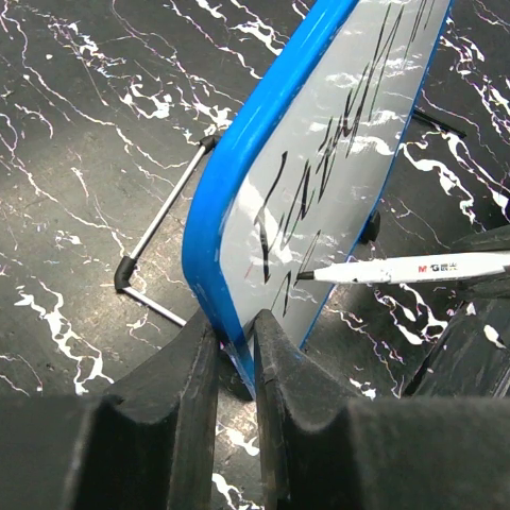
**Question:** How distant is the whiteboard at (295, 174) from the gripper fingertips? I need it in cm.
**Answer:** 6

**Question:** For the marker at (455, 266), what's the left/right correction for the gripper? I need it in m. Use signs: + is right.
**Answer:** 0.09

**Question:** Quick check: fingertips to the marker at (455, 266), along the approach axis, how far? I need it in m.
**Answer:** 0.03

